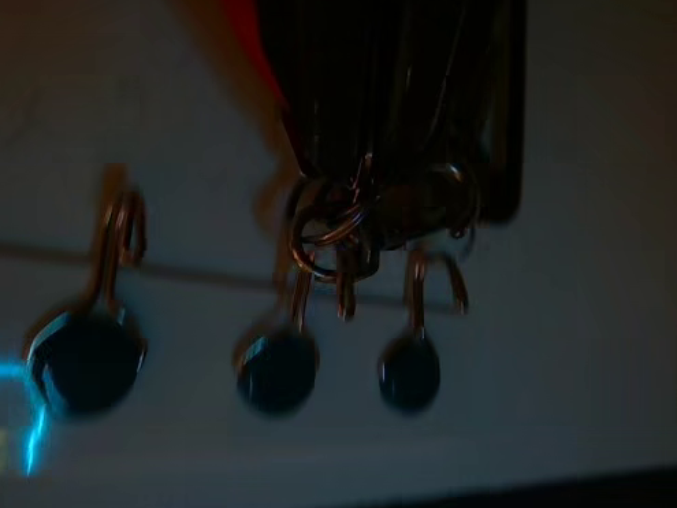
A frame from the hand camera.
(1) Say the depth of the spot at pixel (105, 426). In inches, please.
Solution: 4in.
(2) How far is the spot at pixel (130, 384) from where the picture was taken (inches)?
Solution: 4in.
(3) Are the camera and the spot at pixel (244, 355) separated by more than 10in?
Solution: No.
